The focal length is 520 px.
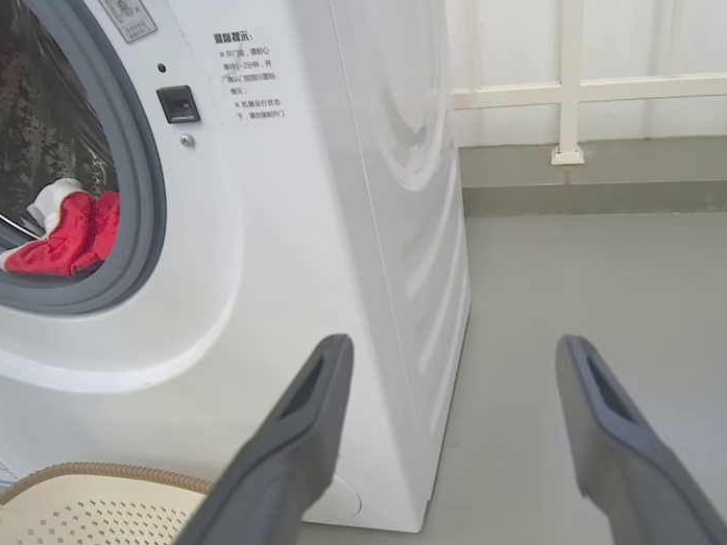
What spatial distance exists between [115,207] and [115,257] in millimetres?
104

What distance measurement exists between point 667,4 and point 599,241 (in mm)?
460

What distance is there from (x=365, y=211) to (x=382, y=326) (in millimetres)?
93

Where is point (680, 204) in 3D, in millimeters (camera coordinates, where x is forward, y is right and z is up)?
(918, 618, 133)

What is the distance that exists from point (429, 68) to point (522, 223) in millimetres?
615

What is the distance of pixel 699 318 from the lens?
2.276 ft

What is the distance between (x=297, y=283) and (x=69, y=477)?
14.57 inches

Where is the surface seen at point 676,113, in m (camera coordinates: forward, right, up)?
(1.008, 0.672, 0.346)

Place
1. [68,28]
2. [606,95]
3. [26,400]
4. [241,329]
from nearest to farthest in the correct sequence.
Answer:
[68,28]
[241,329]
[26,400]
[606,95]

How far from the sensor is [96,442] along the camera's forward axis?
1.830ft

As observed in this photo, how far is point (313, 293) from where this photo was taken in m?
0.35

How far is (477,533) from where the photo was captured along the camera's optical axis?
515 mm

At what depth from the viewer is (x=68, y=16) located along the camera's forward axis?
31.1cm

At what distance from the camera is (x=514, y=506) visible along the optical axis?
1.731 ft

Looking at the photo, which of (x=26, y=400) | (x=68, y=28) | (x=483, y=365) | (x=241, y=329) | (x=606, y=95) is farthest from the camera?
(x=606, y=95)

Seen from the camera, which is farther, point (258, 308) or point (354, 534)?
point (354, 534)

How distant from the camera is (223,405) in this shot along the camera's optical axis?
459 mm

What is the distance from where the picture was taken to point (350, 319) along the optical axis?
35.5cm

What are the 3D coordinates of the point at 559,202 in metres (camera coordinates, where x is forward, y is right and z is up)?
(0.983, 0.393, 0.142)

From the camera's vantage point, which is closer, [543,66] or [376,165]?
[376,165]

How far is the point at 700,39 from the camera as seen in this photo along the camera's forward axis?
34.47 inches

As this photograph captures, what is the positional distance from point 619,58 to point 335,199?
0.90 metres

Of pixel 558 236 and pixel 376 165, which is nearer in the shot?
pixel 376 165
